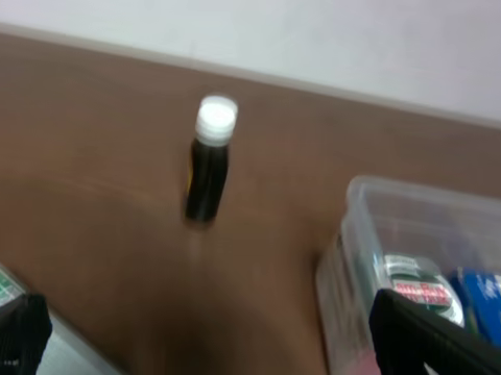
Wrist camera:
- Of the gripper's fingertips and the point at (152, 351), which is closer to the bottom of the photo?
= The point at (152, 351)
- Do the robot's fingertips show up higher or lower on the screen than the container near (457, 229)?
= Lower
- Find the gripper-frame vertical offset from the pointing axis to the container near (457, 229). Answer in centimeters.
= down 7.0
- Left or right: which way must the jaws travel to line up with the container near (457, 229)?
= right
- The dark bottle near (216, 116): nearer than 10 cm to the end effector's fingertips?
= No
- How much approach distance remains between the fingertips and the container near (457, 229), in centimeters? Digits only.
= 14.8
